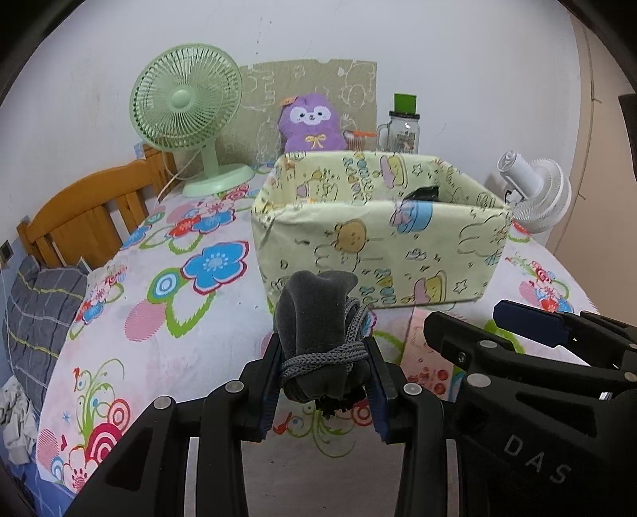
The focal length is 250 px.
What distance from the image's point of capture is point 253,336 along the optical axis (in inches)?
7.66

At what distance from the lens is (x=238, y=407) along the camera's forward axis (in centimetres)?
6.9

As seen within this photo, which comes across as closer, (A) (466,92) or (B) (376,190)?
(B) (376,190)

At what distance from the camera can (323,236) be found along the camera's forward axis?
0.496 feet

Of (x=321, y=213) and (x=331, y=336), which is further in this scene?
(x=321, y=213)

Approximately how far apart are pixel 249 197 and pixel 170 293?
0.816ft

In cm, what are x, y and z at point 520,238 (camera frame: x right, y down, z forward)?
(32.4, -6.4, 29.6)

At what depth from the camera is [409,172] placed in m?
0.26

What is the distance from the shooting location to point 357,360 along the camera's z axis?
89 millimetres

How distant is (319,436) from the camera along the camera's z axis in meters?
0.13

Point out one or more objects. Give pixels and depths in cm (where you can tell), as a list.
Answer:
- grey drawstring pouch [315, 310]: 9.0 cm
- pale yellow cartoon-print box [378, 246]: 15.7 cm
- grey plaid pillow [36, 310]

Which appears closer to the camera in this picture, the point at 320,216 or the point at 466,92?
the point at 320,216

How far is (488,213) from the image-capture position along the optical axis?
14.3 cm

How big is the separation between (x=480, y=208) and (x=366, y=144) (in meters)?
0.47

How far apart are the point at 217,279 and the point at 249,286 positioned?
4.3cm

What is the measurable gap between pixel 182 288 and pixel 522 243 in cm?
47.4

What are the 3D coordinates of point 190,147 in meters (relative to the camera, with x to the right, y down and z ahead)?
(-0.248, -0.249, 0.370)

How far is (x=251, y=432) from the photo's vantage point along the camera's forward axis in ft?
0.20
